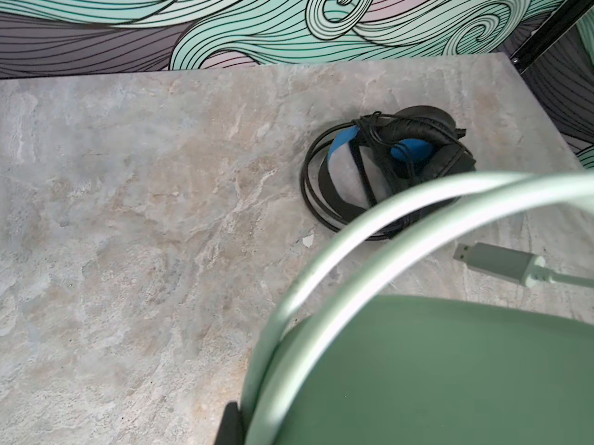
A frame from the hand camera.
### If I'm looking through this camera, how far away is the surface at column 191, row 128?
45.6 centimetres

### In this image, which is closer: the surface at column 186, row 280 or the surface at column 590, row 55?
the surface at column 186, row 280

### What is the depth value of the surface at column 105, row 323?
31.5 centimetres

